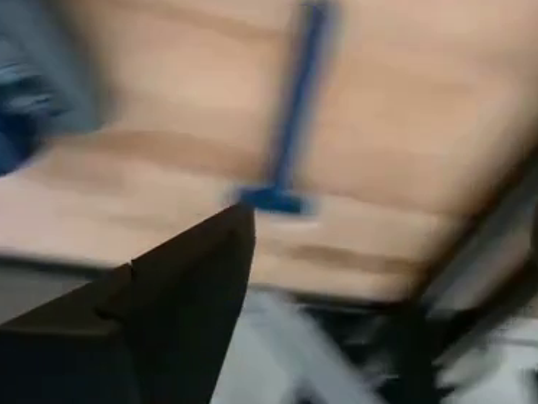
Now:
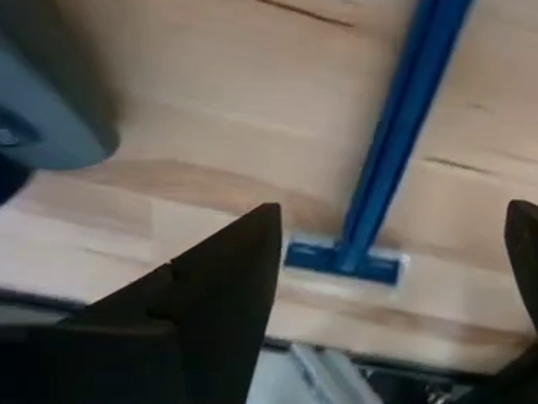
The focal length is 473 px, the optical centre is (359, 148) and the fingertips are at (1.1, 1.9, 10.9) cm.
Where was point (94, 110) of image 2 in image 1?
[100, 93]
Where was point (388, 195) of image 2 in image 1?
[298, 145]
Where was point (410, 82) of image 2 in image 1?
[306, 77]
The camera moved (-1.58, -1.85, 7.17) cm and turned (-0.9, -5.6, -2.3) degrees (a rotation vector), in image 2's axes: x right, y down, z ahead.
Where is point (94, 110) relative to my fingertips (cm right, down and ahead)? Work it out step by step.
In image 1: (100, 93)
Lens distortion: small
Without the rotation = (100, 93) rotated by (0.9, 5.6, 2.3) degrees = (159, 79)
Shift in x = 159 − 94 = 65 px
Pixels from centre = 159 − 359 = -200 px
Depth = (focal length × move right − pixels from centre × move ahead) / shift = (473 × (-1.58) − (-200) × 7.17) / 65 = (-747.34 − (-1434)) / 65 = 686.66 / 65 = 10.6 cm
Right of the camera = (x − centre x) × depth / focal length = (94 − 359) × 10.6 / 473 = -5.9 cm
Down from the camera = (y − centre y) × depth / focal length = (110 − 148) × 10.6 / 473 = -0.9 cm
From the fingertips = (right, down, depth) − fingertips = (-5.9, -0.9, 10.6) − (1.1, 1.9, 10.9) = (-7.0, -2.8, -0.3) cm
Between the fingers? no
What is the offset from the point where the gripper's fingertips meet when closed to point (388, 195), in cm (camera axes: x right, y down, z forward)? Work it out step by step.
In image 1: (298, 145)
Lens distortion: small
Without the rotation = (298, 145) rotated by (0.9, 5.6, 2.3) degrees = (345, 136)
Shift in y = 136 − 195 = -59 px
Pixels from centre = 136 − 148 = -12 px
Depth = (focal length × move down − pixels from centre × move ahead) / shift = (473 × (-1.85) − (-12) × 7.17) / (-59) = (-875.05 − (-86.04)) / (-59) = -789.01 / (-59) = 13.4 cm
Right of the camera = (x − centre x) × depth / focal length = (388 − 359) × 13.4 / 473 = 0.8 cm
Down from the camera = (y − centre y) × depth / focal length = (195 − 148) × 13.4 / 473 = 1.3 cm
From the fingertips = (right, down, depth) − fingertips = (0.8, 1.3, 13.4) − (1.1, 1.9, 10.9) = (-0.3, -0.6, 2.5) cm
Between the fingers? no
